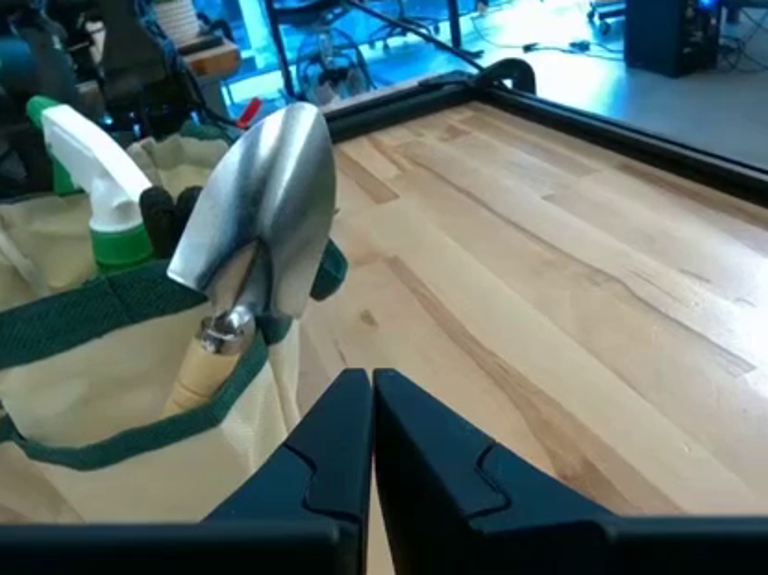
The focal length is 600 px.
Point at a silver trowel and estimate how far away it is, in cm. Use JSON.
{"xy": [245, 261], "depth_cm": 18.2}
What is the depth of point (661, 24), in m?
3.04
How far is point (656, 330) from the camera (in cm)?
33.0
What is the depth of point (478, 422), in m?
0.30
